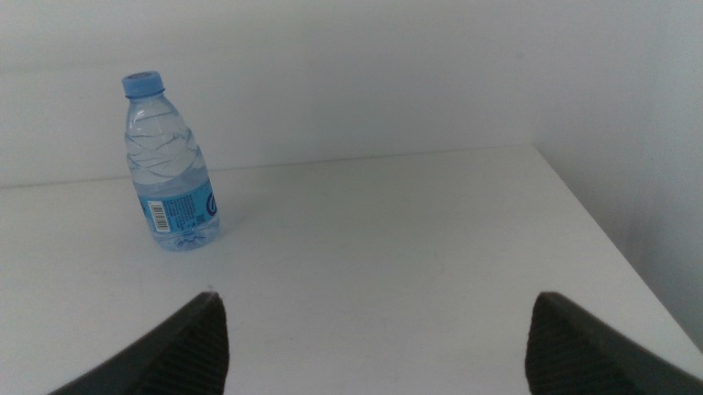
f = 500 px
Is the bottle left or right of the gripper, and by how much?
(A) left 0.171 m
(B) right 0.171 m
A
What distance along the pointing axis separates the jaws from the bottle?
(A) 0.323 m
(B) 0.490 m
A
